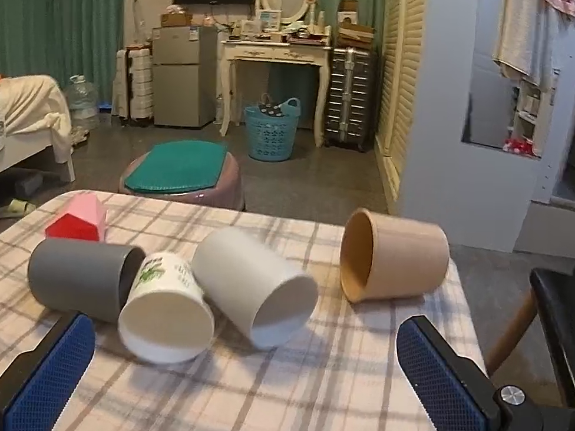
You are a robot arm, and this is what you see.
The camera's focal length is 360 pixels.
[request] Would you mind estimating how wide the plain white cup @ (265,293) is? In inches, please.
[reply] 2.5
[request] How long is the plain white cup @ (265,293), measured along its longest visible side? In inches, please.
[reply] 4.5
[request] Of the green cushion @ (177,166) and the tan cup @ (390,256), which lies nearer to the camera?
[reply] tan cup
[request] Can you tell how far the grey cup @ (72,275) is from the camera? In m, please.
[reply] 0.276
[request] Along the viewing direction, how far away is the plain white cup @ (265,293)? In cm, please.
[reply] 25.9
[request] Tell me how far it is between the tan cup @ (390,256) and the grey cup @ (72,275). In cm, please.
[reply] 27.2
